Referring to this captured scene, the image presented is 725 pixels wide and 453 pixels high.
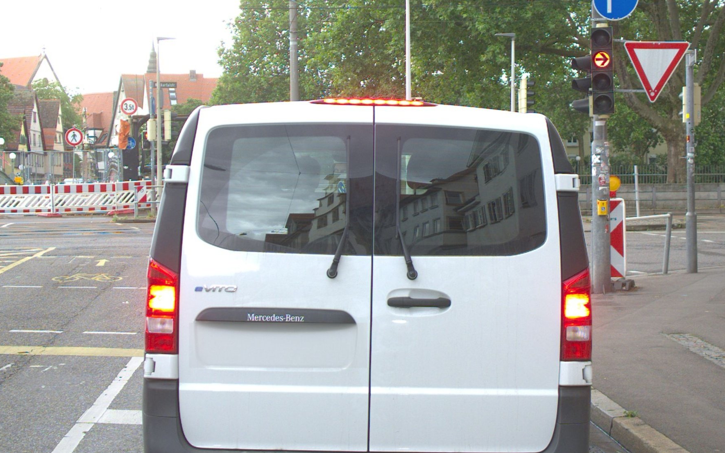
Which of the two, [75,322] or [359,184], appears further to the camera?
[75,322]

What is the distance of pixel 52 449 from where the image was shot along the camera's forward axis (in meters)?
8.04

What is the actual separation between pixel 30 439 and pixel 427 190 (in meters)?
3.89

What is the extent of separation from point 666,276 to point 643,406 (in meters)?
12.1

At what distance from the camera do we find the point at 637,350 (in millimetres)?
12119

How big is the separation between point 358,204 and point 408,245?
259 mm

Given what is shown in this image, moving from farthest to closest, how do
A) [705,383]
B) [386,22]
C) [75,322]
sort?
[386,22] → [75,322] → [705,383]

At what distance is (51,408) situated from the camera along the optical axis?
9.35m

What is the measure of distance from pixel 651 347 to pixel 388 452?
24.0ft

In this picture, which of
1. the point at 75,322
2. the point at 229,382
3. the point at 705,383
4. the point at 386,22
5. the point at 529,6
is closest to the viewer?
the point at 229,382

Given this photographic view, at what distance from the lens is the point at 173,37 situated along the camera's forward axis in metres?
40.2

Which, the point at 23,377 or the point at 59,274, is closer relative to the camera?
the point at 23,377

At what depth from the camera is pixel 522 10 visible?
137 feet

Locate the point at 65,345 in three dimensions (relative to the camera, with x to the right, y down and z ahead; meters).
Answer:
(-2.65, 1.06, 12.54)

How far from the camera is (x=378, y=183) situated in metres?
5.40

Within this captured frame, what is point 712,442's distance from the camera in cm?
797

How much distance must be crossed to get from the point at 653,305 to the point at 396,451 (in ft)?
37.0

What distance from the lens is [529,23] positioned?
1670 inches

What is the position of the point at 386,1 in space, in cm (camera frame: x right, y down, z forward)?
(89, -815, 5110)

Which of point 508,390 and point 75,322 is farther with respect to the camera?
point 75,322

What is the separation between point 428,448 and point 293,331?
2.26ft

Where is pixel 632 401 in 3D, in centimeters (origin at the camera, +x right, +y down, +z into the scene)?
(180, 116, 941)

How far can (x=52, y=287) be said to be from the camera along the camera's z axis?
59.2ft
